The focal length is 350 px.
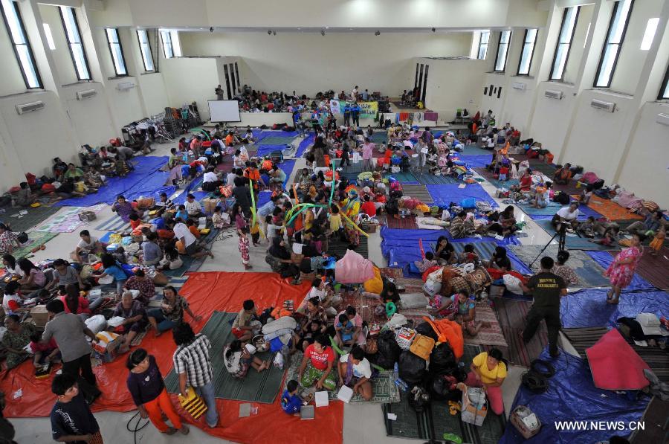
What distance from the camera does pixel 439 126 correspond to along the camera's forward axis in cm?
1997

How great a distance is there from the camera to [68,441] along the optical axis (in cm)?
362

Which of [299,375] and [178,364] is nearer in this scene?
[178,364]

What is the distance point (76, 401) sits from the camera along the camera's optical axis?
3.55 metres

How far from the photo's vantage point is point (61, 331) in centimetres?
450

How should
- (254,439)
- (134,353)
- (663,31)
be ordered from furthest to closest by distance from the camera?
1. (663,31)
2. (254,439)
3. (134,353)

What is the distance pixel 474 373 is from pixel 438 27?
15.4 metres

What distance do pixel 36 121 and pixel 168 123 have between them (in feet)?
22.7

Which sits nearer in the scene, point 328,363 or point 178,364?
point 178,364

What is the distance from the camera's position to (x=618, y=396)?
4.95 metres

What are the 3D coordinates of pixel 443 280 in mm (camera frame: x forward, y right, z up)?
(6625, 2080, -1107)

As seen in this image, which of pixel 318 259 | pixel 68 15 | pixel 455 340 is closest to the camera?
pixel 455 340

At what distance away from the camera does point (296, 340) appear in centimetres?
562

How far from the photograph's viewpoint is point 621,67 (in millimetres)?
11531

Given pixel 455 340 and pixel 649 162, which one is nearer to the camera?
pixel 455 340

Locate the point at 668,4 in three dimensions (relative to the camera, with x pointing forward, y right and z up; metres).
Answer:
(9.14, 8.80, 5.72)

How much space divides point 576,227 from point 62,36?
19.1 metres

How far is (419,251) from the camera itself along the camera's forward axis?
27.3 ft

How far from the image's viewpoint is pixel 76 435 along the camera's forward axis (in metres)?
3.61

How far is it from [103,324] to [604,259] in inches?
409

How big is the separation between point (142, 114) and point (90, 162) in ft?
18.8

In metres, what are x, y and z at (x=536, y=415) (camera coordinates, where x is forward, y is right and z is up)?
(4.60, 2.67, -2.56)

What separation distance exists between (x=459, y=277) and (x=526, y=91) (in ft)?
44.2
